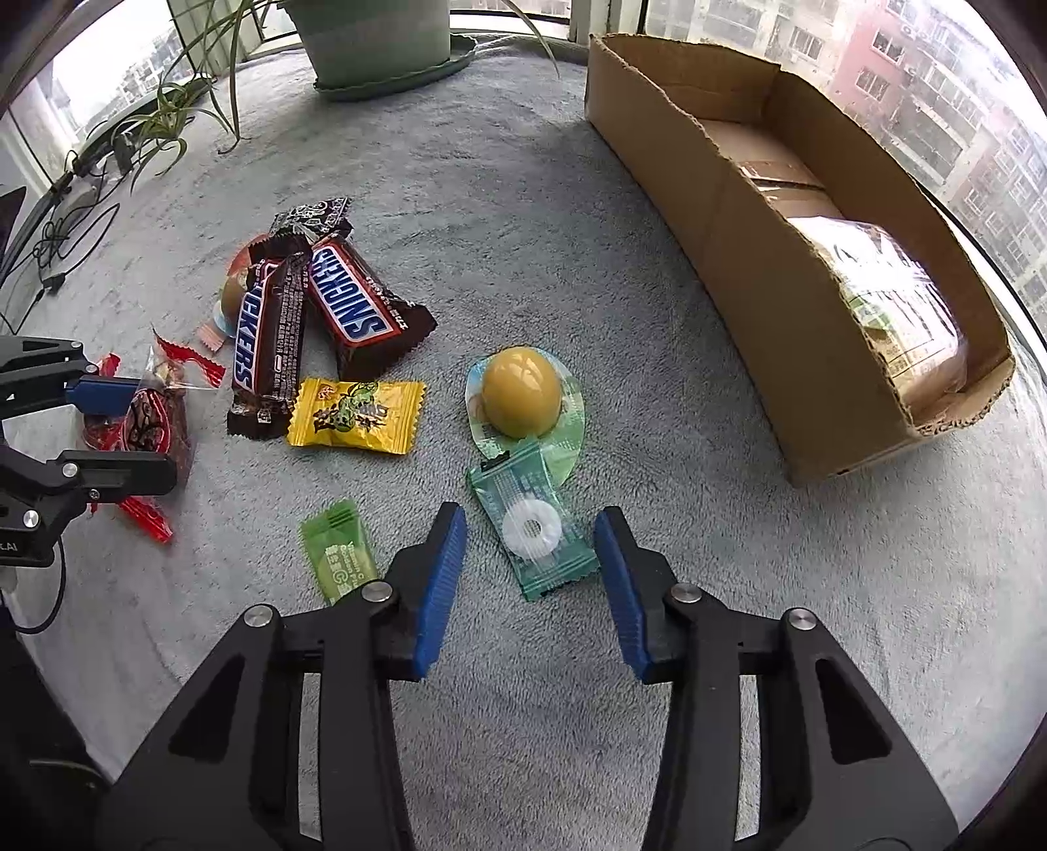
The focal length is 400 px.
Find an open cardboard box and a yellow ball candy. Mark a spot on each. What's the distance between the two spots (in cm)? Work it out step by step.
Open cardboard box: at (784, 261), depth ≈ 9.7 cm
Yellow ball candy: at (521, 391), depth ≈ 12.2 cm
Difference across the image ≈ 8.9 cm
Depth difference = 12.2 − 9.7 = 2.5 cm
Straight-line distance = √(difference across the image² + depth difference²) = √(8.9² + 2.5²) = 9.2 cm
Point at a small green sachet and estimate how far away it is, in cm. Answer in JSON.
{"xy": [338, 553], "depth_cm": 11.6}
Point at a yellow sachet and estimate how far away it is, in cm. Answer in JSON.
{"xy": [357, 415], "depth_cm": 12.9}
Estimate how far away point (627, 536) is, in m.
0.098
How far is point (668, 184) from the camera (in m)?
0.148
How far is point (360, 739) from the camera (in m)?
0.041
